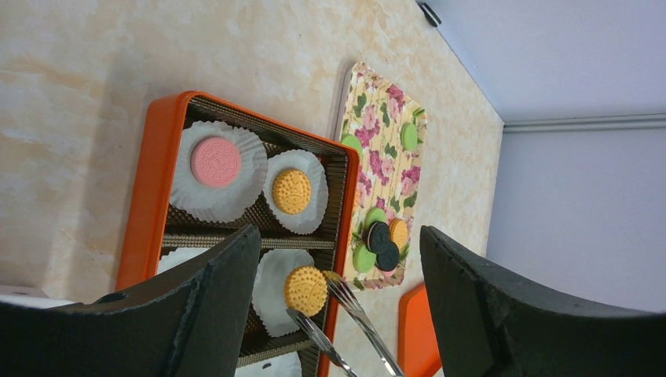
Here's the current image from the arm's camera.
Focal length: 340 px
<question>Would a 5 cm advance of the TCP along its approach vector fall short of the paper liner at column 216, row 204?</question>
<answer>yep</answer>
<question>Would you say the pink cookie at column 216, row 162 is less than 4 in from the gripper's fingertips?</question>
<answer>nope</answer>
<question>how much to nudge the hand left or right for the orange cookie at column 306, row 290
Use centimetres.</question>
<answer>left 3.3 cm</answer>
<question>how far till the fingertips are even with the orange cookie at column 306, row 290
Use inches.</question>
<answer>about 2.5 in</answer>
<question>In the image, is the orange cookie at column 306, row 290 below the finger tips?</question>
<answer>yep</answer>
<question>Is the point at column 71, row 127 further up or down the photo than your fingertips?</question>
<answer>up</answer>
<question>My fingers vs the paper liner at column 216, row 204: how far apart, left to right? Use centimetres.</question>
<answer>left 10.8 cm</answer>
